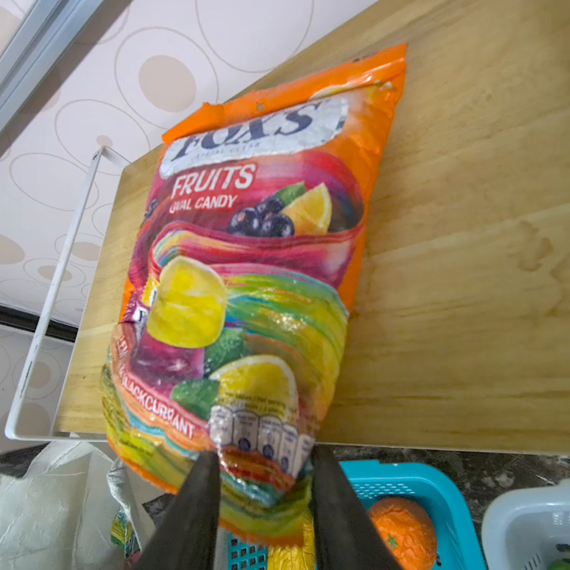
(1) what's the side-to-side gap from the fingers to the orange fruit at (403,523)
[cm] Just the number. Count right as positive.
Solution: +13.5
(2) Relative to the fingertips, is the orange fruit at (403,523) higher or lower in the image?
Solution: lower
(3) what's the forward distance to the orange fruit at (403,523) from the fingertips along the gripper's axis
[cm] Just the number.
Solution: 11.3
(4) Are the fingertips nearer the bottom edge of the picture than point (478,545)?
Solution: no
